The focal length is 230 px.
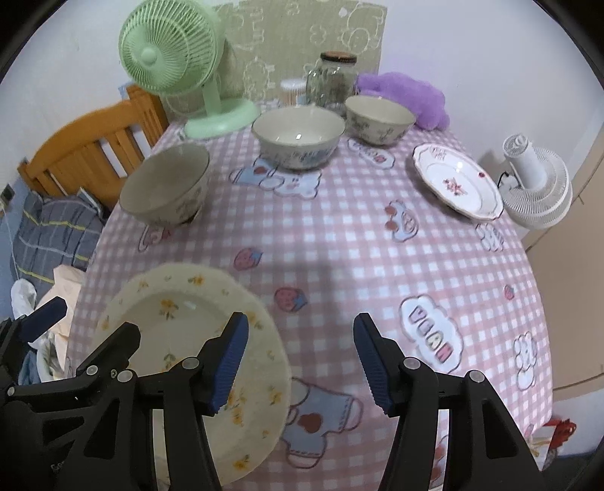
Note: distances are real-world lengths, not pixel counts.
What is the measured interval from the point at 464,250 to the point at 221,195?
1.132ft

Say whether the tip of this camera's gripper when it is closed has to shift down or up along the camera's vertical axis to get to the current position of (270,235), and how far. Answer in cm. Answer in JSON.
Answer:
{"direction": "up", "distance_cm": 6.4}

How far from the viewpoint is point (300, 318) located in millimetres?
220

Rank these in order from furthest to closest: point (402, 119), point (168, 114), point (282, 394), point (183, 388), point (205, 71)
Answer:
1. point (168, 114)
2. point (402, 119)
3. point (205, 71)
4. point (282, 394)
5. point (183, 388)

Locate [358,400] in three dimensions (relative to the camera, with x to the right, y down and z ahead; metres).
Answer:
(0.053, 0.129, 0.179)

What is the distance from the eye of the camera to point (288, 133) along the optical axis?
12.58 inches

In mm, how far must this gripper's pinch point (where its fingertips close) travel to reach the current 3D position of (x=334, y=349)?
95

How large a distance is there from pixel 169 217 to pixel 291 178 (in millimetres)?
177

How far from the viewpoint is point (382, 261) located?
0.822ft

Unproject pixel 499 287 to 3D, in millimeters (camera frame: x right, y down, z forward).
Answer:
(271, 39, 227)

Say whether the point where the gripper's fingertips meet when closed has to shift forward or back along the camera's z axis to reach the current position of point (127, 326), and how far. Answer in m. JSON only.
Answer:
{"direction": "back", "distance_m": 0.029}

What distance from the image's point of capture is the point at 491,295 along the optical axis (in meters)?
0.223

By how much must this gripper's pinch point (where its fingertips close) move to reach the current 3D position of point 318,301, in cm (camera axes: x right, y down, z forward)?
(1.7, 0.6, 9.9)

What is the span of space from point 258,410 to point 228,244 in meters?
0.183

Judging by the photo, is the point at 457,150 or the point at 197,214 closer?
the point at 197,214

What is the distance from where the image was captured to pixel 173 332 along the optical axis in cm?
19.4

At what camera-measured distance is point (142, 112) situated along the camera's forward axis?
0.417 meters

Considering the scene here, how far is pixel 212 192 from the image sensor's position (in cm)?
30.9

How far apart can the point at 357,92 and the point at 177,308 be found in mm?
532

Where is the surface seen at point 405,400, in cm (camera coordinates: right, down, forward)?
(3.5, 4.7, 6.1)

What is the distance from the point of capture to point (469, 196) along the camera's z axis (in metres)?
0.303

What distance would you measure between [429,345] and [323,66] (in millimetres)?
486

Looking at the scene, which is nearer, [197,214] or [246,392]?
[246,392]

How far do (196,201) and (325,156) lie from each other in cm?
17.1

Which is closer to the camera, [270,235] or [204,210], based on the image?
[270,235]

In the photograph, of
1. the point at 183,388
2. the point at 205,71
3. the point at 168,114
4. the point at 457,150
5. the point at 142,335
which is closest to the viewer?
the point at 183,388

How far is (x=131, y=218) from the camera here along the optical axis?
29.1 cm
